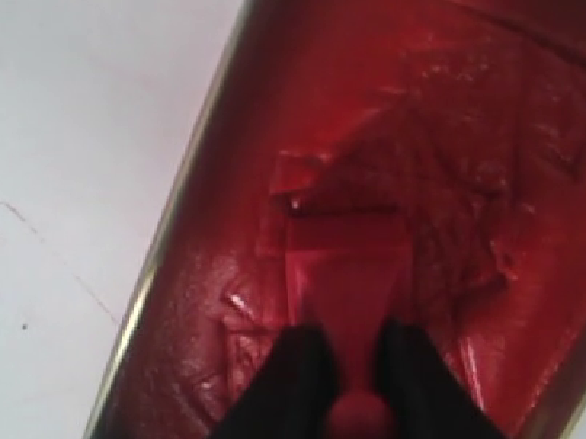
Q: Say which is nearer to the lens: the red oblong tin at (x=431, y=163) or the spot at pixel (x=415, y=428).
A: spot at pixel (x=415, y=428)
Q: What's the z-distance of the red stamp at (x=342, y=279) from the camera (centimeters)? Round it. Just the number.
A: 12
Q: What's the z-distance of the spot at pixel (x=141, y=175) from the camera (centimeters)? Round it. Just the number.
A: 14
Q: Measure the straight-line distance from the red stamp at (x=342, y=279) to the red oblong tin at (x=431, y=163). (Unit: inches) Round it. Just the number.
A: 1
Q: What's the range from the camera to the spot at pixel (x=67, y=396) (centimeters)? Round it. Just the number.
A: 15
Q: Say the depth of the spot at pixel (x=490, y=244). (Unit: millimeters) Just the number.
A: 132
